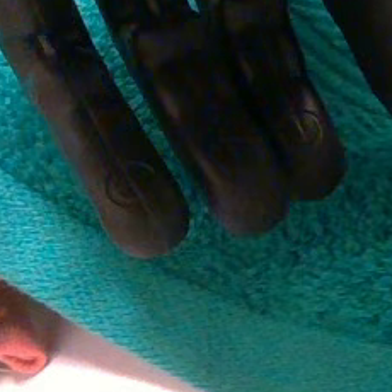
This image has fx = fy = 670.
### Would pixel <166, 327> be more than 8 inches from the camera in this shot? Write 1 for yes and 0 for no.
0

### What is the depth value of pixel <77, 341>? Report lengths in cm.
Approximately 17.4 centimetres.

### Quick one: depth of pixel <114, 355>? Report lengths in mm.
166 millimetres, roughly.

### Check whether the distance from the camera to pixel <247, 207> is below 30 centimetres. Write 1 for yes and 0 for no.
1

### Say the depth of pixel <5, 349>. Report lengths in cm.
It's 16.5 centimetres away.

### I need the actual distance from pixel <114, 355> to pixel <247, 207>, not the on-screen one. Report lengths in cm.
6.8 centimetres or so.

